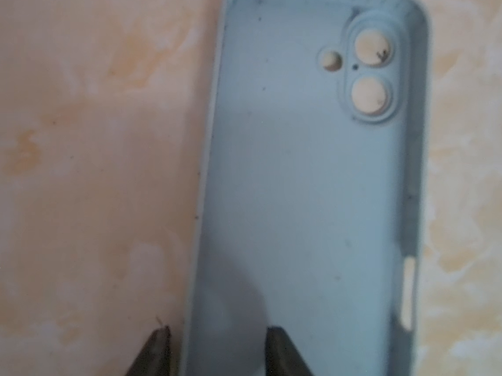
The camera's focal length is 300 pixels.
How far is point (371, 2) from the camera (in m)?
0.115
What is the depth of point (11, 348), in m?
0.096
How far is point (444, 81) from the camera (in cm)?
11.5
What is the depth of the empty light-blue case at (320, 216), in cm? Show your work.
True size ≈ 8.1 cm
Opposite edges: (198, 204), (421, 227)
Apparent size = √((421 − 198)² + (227 − 204)²) = 224 px
Distance = focal length × true size ÷ apparent size = 300 × 8.1 ÷ 224 = 10.8 cm
